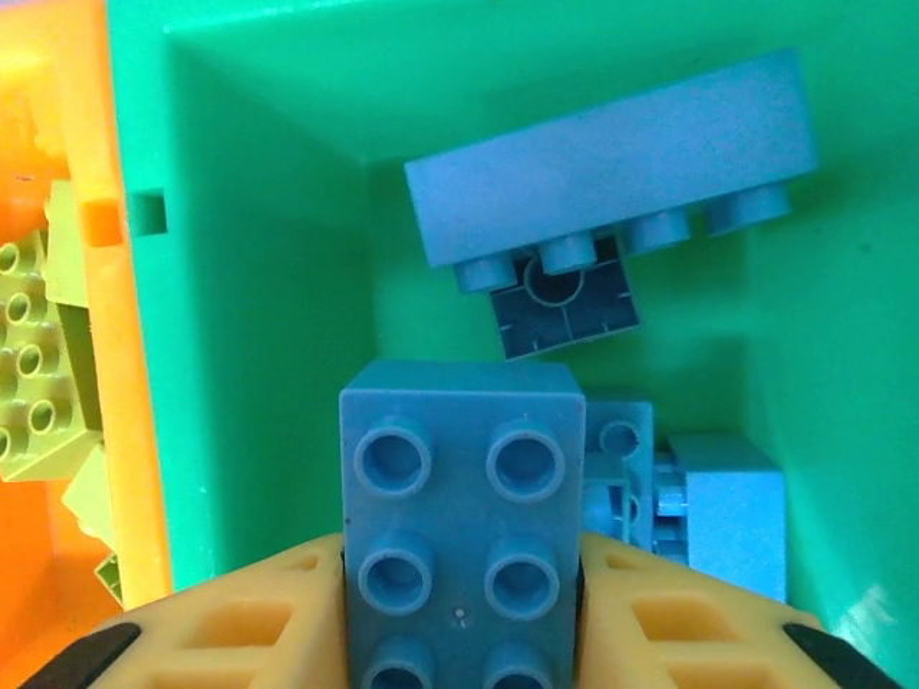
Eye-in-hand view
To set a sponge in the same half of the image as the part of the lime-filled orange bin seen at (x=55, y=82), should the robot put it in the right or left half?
left
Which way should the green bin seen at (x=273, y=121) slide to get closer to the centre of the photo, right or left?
right
